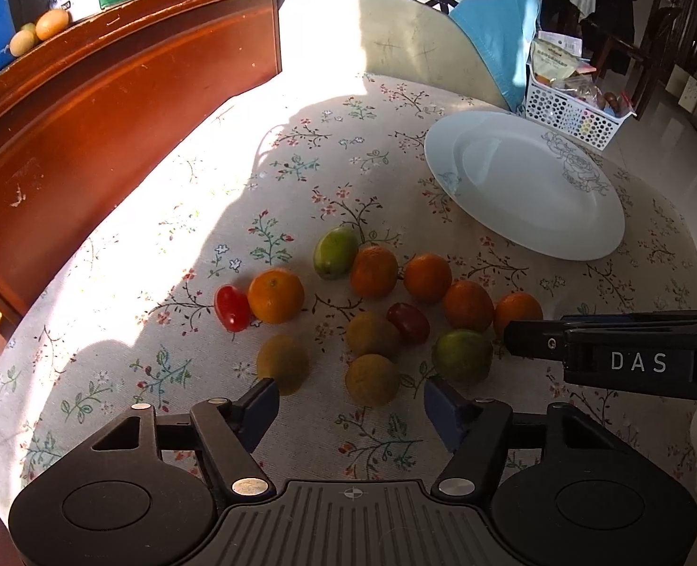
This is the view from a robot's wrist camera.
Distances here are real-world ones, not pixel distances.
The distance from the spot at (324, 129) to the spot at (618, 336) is 31 centimetres.
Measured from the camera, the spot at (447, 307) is 19 centimetres away.
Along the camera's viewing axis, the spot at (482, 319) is 19 centimetres out.
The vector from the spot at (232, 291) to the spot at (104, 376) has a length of 10 centimetres.
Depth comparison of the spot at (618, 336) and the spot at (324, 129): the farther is the spot at (324, 129).
